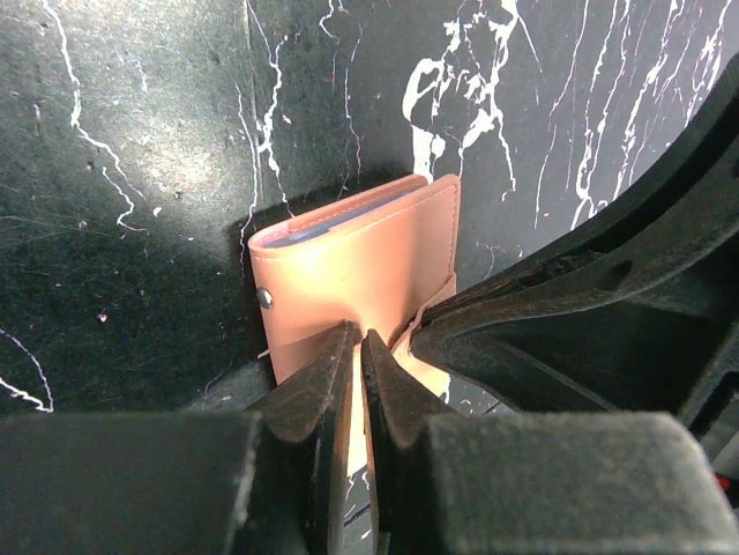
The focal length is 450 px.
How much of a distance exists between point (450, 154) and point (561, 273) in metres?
0.065

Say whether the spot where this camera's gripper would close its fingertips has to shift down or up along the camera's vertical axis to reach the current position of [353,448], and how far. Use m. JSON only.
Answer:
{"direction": "down", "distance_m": 0.045}

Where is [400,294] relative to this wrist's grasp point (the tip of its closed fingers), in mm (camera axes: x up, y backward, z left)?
(14, -6, -15)

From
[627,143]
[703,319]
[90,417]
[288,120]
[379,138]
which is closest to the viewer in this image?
[90,417]

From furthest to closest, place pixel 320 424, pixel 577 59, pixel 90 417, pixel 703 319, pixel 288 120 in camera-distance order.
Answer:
pixel 577 59 > pixel 288 120 > pixel 703 319 > pixel 320 424 > pixel 90 417

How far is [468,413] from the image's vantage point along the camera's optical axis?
0.282 metres

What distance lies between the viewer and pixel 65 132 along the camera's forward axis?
0.090m

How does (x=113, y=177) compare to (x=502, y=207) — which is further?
(x=502, y=207)

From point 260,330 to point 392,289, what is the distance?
45 mm

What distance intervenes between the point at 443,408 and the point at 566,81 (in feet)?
0.601

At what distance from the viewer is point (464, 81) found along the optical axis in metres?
0.160

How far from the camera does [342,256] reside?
13.1 centimetres

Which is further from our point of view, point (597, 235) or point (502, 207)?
point (502, 207)

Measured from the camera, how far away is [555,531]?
0.029 meters

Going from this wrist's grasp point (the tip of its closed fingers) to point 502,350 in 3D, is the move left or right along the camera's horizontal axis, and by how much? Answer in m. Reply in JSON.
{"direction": "right", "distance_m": 0.045}

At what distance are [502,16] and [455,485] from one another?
0.173 metres

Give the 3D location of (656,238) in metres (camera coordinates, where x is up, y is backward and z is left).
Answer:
(0.009, -0.094, -0.062)

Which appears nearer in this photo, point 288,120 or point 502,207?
point 288,120

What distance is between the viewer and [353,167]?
0.142 metres

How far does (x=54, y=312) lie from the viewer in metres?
0.102

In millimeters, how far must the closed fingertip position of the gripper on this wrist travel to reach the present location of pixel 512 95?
117

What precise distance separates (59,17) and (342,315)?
9.7cm

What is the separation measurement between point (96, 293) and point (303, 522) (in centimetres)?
7.7

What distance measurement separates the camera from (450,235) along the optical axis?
0.534 ft

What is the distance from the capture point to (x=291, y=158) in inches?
4.99

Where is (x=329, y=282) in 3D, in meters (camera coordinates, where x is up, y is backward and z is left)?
(-0.001, -0.132, 0.009)

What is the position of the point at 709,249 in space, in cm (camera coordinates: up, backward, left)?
(0.6, -8.1, -6.3)
